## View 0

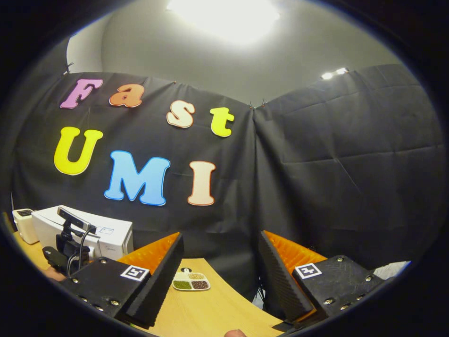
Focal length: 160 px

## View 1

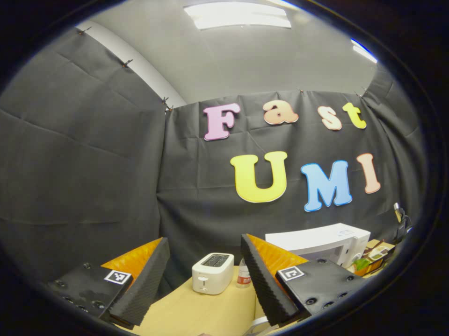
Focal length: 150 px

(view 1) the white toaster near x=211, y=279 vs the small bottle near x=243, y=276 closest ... the white toaster
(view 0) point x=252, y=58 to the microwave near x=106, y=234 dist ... 87.5 inches
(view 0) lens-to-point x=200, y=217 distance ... 32.5 inches
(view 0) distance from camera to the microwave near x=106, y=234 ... 14.4 inches
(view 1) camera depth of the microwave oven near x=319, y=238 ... 18.2 inches
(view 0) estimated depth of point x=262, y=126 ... 41.1 inches
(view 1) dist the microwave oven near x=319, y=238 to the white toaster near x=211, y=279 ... 18.1 inches
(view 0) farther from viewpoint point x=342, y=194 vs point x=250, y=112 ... point x=250, y=112
